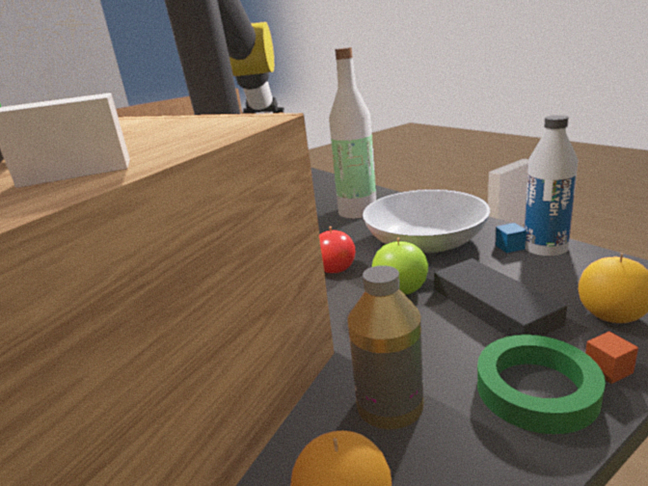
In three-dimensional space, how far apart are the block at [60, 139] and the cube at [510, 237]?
24 in
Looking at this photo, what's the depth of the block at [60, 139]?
11 in
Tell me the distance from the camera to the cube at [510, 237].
28 in
